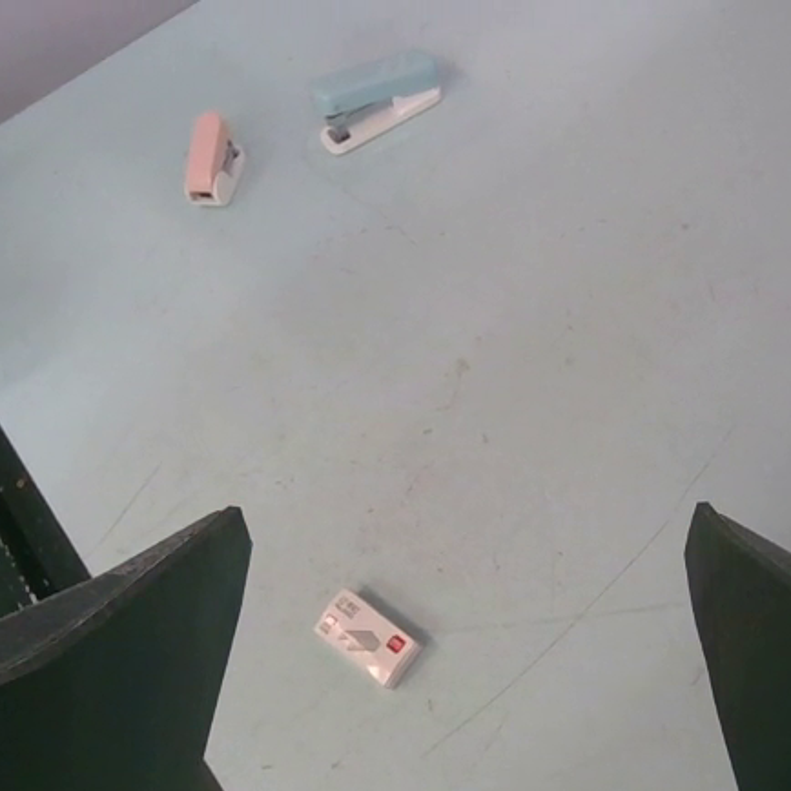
(1) Project the fingertip-to-small white box at (356, 629) vector onto the approach axis: how long is it? [centimeters] Use a full sentence.
Solution: The fingertips would draw level with the small white box at (356, 629) after a forward move of 11.0 cm.
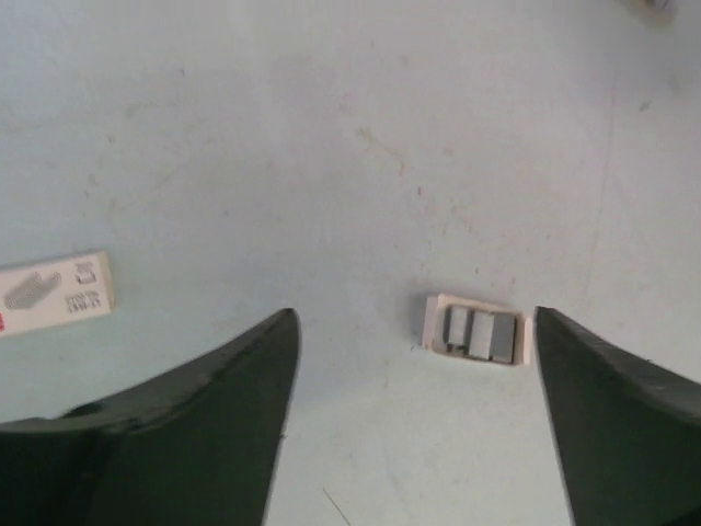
(2) Project the fingertip-to-white block at (27, 298) vector onto the approach axis: how long is it? [centimeters] Use a full sentence.
Solution: The fingertips would draw level with the white block at (27, 298) after a forward move of 4.3 cm.
